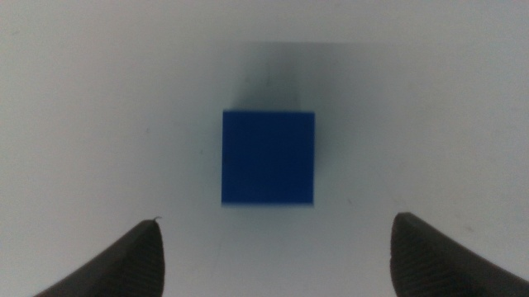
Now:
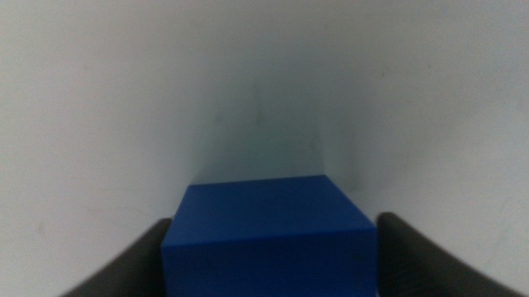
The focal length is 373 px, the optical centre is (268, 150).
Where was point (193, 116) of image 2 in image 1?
[231, 79]
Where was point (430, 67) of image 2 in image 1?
[364, 63]
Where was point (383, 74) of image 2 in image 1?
[338, 65]
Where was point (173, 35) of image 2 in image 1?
[225, 35]
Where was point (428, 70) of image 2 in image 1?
[363, 65]
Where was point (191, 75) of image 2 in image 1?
[232, 57]
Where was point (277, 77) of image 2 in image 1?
[279, 61]
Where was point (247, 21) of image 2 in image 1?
[265, 31]
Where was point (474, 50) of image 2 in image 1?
[390, 56]
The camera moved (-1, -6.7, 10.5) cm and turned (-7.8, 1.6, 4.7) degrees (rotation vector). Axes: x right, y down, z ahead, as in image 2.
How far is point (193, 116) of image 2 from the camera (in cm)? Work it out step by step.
Same point in image 1: (231, 79)
Lens distortion: small
Corrected for the turn = (231, 79) rotated by (7.8, -1.6, -4.7) degrees = (211, 28)
Shift in y = 28 - 116 = -88 px
Pixels from centre = 28 - 150 = -122 px
Depth = (focal length × move down - pixels from centre × move ahead) / shift = (373 × (-6.7) - (-122) × 10.5) / (-88) = (-2499.1 - (-1281)) / (-88) = -1218.1 / (-88) = 13.8 cm
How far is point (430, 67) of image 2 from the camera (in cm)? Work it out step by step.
Same point in image 1: (364, 63)
Lens distortion: small
Corrected for the turn = (364, 63) rotated by (7.8, -1.6, -4.7) degrees = (347, 1)
Shift in x = 347 - 430 = -83 px
Pixels from centre = 347 - 268 = 79 px
Depth = (focal length × move right - pixels from centre × move ahead) / shift = (373 × (-1) - 79 × 10.5) / (-83) = (-373 - 829.5) / (-83) = -1202.5 / (-83) = 14.5 cm
